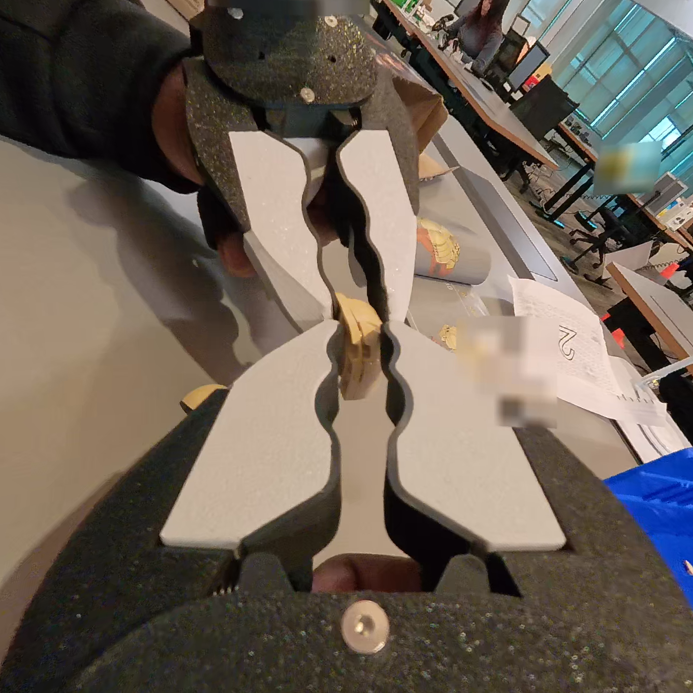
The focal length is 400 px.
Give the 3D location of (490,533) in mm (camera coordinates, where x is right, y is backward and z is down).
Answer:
(24, -63, 30)

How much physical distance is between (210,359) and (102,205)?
11.2cm

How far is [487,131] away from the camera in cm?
244.1

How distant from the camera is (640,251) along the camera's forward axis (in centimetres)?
359.4

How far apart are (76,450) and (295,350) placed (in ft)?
0.349

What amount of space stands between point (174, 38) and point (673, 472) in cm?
35.0

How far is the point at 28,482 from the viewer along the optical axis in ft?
0.467

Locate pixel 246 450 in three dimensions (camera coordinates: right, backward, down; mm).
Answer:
(-20, -79, 20)

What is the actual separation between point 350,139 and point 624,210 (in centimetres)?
512.4

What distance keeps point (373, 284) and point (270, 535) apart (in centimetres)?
11.8

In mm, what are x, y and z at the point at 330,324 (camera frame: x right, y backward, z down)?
(-5, -122, -7)

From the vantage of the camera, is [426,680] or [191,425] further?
[191,425]

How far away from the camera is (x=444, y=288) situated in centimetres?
37.8

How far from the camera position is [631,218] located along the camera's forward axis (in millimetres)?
3858

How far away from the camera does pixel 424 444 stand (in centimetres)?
8.0

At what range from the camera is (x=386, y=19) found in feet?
10.437

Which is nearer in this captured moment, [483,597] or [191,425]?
[483,597]

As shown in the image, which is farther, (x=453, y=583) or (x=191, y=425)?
(x=191, y=425)

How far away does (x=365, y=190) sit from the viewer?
6.53 inches

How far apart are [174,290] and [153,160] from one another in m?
0.075

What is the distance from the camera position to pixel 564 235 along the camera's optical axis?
15.155 feet
